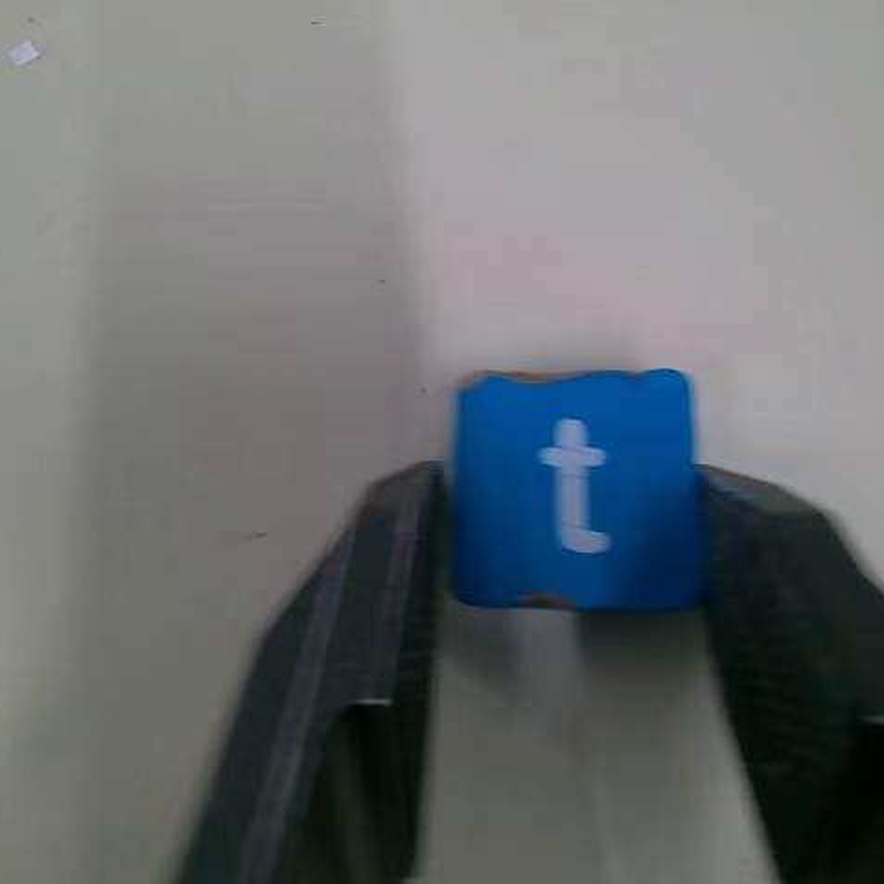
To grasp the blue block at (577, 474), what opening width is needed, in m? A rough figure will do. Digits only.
0.03

